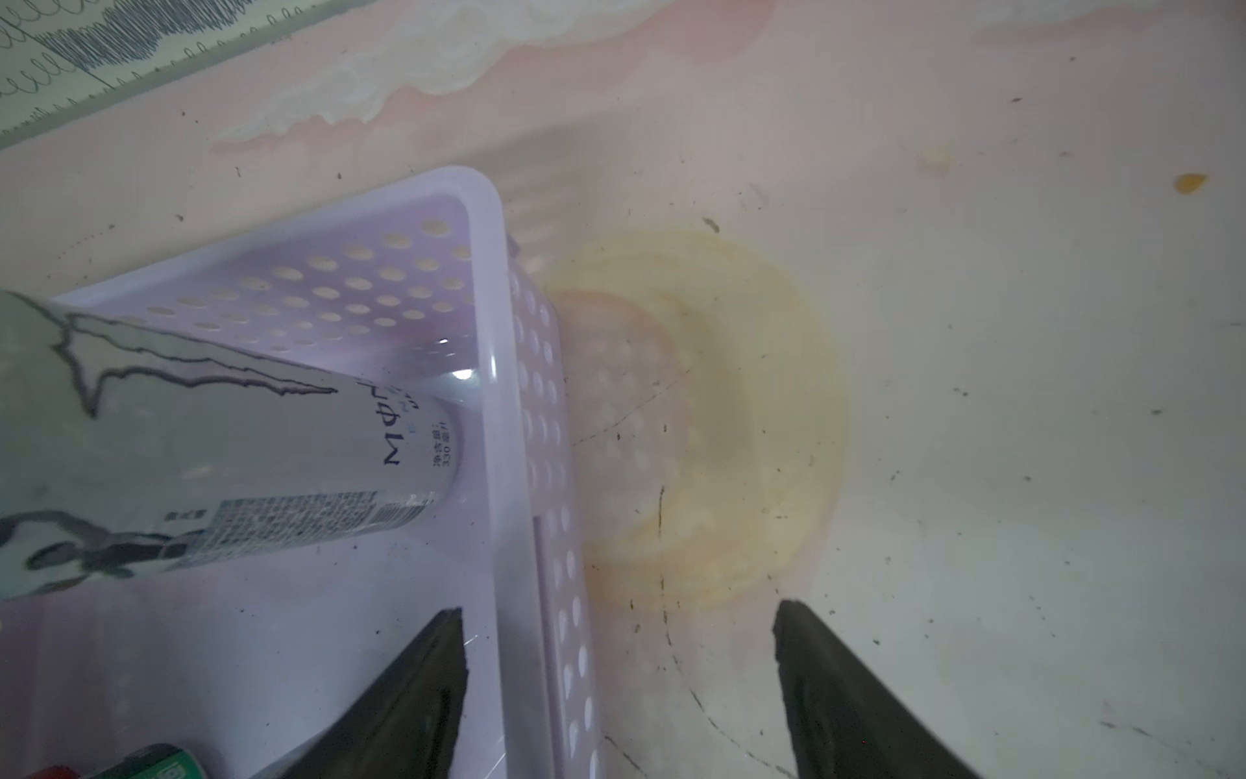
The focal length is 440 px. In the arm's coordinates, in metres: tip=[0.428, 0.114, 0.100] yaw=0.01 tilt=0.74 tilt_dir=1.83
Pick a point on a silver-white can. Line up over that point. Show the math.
Silver-white can: pixel (183, 450)
Spot straight below the gripper: (666, 573)
Error right in the image ≈ -0.094 m
Error up in the image ≈ 0.034 m
Image right, in the arm's axes = (cos(yaw), sin(yaw)) = (cos(0.01), sin(0.01)) = (1.000, 0.010)
Image up, in the arm's axes = (-sin(yaw), cos(yaw)) = (-0.010, 1.000)
Move = error right · image right + error up · image up = -0.094 · (1.000, 0.010) + 0.034 · (-0.010, 1.000) = (-0.094, 0.033) m
Target = tip + move = (0.428, 0.114) + (-0.094, 0.033) = (0.334, 0.147) m
Distance to move = √((-0.094)² + 0.033²) = 0.100 m
Lined up before moving (within 0.02 m)? 0.100 ≥ 0.02, so no
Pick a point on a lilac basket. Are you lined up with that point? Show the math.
Lilac basket: pixel (383, 287)
Spot straight below the gripper: (666, 573)
Error right in the image ≈ -0.103 m
Error up in the image ≈ 0.100 m
Image right, in the arm's axes = (cos(yaw), sin(yaw)) = (cos(0.01), sin(0.01)) = (1.000, 0.010)
Image up, in the arm's axes = (-sin(yaw), cos(yaw)) = (-0.010, 1.000)
Move = error right · image right + error up · image up = -0.103 · (1.000, 0.010) + 0.100 · (-0.010, 1.000) = (-0.104, 0.099) m
Target = tip + move = (0.428, 0.114) + (-0.104, 0.099) = (0.324, 0.213) m
Distance to move = √((-0.104)² + 0.099²) = 0.144 m
Lined up (within 0.02 m)? 0.144 ≥ 0.02, so no
